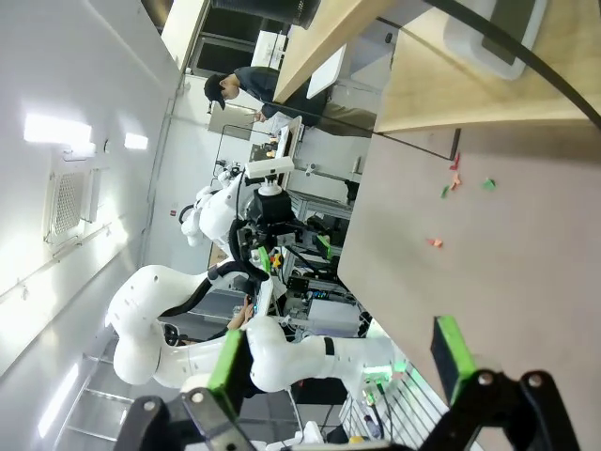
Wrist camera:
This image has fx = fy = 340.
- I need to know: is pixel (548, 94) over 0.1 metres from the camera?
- yes
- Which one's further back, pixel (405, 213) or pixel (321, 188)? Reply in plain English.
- Looks like pixel (321, 188).
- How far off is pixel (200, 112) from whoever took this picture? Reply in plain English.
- Around 5.22 metres.
